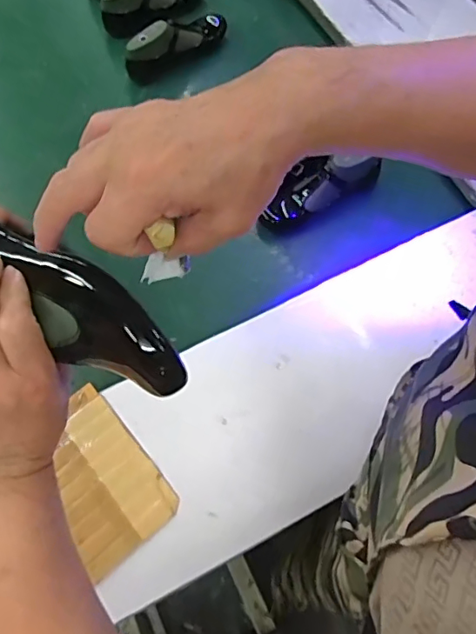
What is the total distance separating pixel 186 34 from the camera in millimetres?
925

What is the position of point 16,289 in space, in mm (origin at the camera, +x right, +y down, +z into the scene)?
(-137, -17, 326)

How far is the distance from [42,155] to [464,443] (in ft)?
2.850

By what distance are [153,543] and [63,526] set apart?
0.999ft

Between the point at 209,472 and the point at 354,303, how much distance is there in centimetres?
29.4

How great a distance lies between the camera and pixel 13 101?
36.07 inches

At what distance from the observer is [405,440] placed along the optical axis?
0.359 metres

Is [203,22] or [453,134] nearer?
[453,134]

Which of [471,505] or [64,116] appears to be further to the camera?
[64,116]

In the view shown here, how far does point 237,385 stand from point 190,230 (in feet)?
1.413

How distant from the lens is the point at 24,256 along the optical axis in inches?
14.03

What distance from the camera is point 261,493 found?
2.166ft

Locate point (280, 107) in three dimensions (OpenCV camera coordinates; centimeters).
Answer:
(2.2, -10.8, 26.8)

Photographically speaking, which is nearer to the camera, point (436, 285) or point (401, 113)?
point (401, 113)

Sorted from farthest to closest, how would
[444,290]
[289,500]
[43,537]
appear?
[444,290] → [289,500] → [43,537]

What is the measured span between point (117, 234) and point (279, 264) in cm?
56.6

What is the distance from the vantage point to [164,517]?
652 mm

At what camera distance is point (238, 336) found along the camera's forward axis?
2.382 feet

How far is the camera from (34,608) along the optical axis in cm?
32.0

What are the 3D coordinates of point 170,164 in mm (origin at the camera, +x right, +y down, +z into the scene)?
(-34, -77, 263)

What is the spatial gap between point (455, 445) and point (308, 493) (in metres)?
0.399

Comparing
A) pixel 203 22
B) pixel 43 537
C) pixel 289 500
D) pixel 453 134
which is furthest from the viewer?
pixel 203 22

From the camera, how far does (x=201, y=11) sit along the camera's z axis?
101.0 cm
